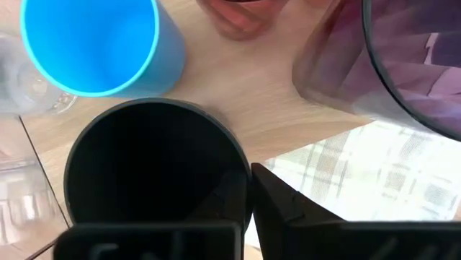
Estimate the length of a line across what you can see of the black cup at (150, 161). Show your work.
True size ≈ 7.3 cm
Opposite edges: (67, 159), (247, 164)
Size in pixels = √((247 − 67)² + (164 − 159)²) = 180 px
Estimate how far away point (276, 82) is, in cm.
23.1
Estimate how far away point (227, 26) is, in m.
0.18
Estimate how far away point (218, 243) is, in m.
0.04
